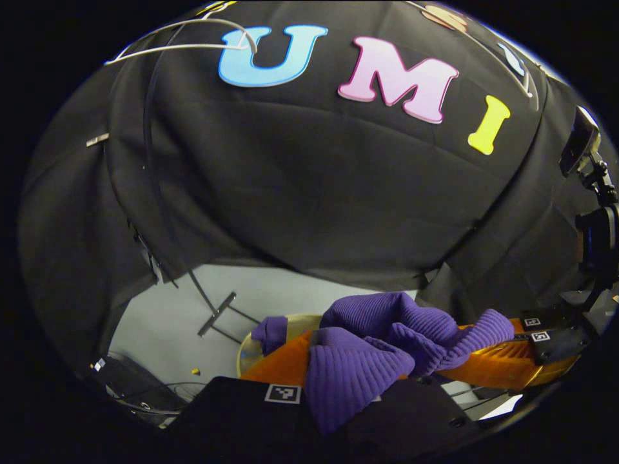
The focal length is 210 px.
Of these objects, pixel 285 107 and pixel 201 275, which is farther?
pixel 201 275

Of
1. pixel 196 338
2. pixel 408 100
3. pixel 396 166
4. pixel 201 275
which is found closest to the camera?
pixel 408 100

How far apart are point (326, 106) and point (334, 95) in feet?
0.149

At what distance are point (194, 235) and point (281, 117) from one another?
2.478 feet

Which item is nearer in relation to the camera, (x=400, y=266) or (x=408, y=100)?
(x=408, y=100)

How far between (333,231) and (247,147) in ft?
1.723

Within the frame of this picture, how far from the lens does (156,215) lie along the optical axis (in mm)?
788

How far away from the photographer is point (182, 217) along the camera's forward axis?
0.841m

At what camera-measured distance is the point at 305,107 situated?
1.681 ft

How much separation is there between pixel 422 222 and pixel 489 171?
41.2 cm

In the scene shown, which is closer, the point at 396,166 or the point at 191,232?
the point at 396,166

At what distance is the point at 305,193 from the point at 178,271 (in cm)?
95.0

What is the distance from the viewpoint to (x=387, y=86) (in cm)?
42.7

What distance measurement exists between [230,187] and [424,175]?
72.9cm

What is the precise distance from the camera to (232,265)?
1.191 metres

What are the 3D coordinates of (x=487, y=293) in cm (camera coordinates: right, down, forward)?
(84.4, 33.1, 66.4)

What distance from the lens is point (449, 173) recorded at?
2.021 feet

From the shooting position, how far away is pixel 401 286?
1.191 m

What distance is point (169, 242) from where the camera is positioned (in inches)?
36.39

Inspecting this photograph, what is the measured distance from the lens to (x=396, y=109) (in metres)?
0.488

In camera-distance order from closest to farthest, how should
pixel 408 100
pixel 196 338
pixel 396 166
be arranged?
pixel 408 100 < pixel 396 166 < pixel 196 338

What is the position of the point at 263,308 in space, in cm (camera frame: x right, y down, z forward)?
(-25.9, 47.2, 104.1)

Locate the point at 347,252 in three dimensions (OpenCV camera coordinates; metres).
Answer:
(0.186, 0.118, 1.003)
